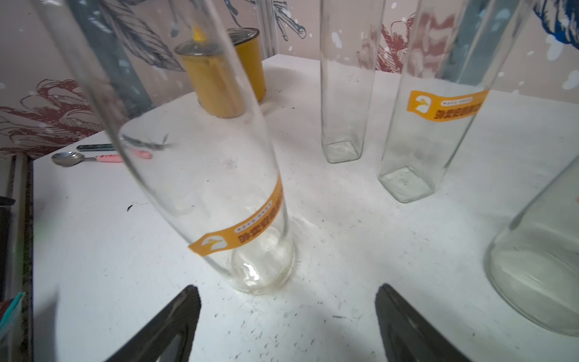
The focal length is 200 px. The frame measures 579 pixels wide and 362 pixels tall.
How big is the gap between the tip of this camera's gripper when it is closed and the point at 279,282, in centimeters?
10.9

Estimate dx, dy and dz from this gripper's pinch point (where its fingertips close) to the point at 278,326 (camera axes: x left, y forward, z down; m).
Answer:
(0.009, 0.079, 0.068)

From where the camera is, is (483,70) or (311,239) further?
(311,239)

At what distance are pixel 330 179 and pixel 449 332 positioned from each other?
18.1 centimetres

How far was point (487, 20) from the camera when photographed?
0.417 feet

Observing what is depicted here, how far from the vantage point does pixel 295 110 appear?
433 mm

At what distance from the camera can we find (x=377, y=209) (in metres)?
0.243

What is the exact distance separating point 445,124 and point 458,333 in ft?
0.511

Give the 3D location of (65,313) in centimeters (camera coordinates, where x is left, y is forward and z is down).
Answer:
(22.3, 20.3, 12.6)

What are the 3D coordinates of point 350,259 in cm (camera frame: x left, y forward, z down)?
(-6.3, 20.5, 7.6)

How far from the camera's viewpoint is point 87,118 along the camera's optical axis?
50.1 cm

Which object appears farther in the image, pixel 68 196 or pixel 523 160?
pixel 68 196

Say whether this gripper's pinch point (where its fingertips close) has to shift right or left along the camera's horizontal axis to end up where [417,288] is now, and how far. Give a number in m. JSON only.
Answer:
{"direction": "right", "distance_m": 0.115}

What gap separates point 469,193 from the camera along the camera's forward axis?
0.795ft

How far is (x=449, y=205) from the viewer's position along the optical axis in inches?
9.20

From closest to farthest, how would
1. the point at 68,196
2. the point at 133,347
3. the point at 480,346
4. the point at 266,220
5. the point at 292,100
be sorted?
the point at 133,347, the point at 266,220, the point at 480,346, the point at 68,196, the point at 292,100

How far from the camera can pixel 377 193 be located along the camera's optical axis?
25.7 centimetres

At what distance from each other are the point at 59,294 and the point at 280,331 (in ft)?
0.798

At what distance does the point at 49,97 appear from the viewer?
0.447m

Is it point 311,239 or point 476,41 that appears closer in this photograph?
point 476,41

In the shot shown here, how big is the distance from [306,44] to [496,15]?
2.071 ft

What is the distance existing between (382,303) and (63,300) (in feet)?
1.021

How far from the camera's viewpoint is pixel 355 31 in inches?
7.83

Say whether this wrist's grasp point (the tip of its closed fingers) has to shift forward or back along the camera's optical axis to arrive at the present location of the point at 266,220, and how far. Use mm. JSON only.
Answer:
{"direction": "forward", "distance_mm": 33}

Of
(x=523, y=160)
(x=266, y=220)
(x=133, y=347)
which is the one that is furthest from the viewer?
(x=523, y=160)

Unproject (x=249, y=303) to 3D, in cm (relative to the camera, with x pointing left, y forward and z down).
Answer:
(3.6, 19.0, 10.8)

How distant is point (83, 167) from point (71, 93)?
0.716 ft
